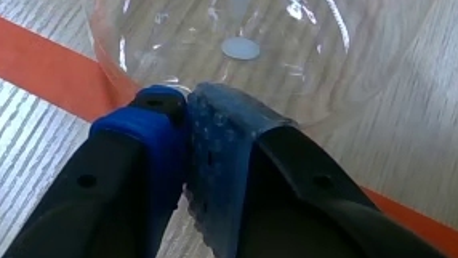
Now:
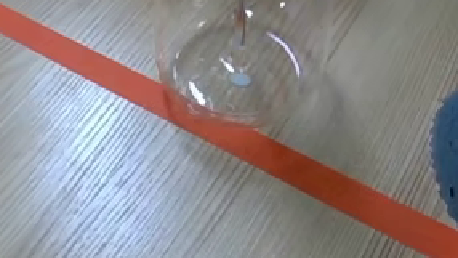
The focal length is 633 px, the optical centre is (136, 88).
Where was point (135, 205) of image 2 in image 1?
out of view
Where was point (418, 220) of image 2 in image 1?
out of view
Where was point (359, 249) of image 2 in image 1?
out of view
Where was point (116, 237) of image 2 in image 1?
out of view
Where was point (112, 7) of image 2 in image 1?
out of view
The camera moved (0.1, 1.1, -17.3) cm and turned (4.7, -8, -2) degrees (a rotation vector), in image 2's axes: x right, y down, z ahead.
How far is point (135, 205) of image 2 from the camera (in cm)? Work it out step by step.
In image 1: out of view, so can't triangulate
Estimated depth ~ 32.9 cm
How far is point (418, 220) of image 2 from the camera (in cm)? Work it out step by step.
In image 1: out of view, so can't triangulate
Estimated depth ~ 30.9 cm
